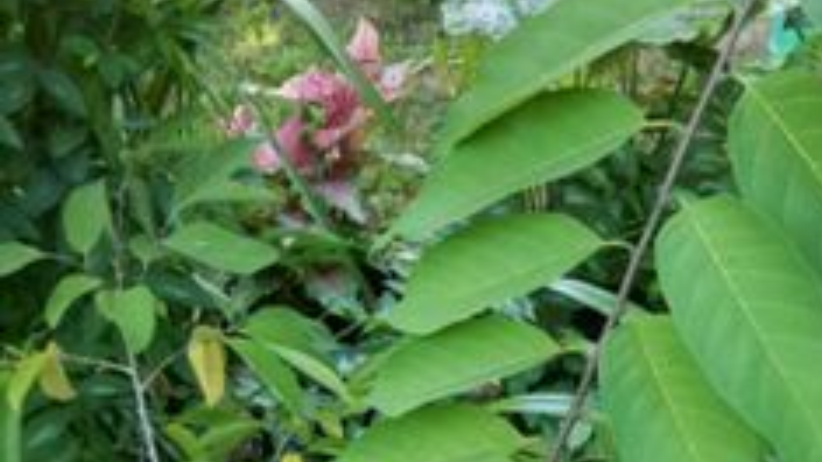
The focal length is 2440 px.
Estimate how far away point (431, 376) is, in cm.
143.4
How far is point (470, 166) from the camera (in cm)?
139.0
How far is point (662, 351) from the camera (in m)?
1.393
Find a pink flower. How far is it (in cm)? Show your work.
Location: (327, 120)
Opposite edges: (278, 173), (379, 36)
Apparent span = sqrt((379 - 278)**2 + (173 - 36)**2) = 170 px
Actual span ~ 18.6 cm
Depth = focal length * actual span / apparent span = 2440 * 18.6 / 170 = 267.0 cm
